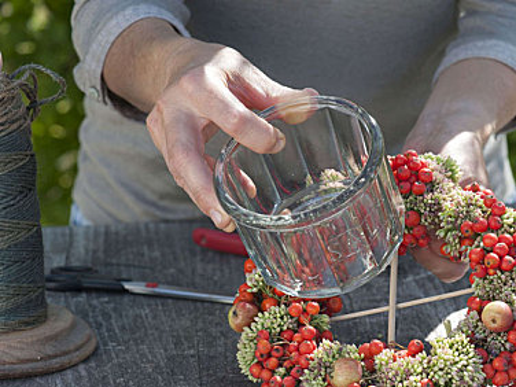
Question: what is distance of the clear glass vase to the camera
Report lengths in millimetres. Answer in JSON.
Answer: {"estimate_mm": 997}

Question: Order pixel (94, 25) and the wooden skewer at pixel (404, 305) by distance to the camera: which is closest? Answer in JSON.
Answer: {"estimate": "wooden skewer at pixel (404, 305)"}

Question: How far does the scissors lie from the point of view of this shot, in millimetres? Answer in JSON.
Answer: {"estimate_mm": 1159}

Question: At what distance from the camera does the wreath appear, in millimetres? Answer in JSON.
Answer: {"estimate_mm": 949}

